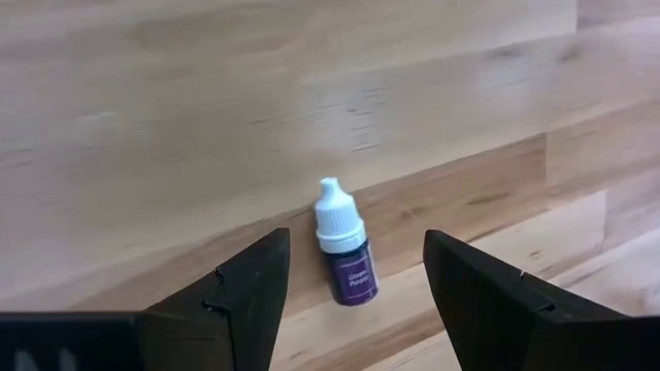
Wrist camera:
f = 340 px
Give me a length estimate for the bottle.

5.5 cm

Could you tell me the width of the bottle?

1.9 cm

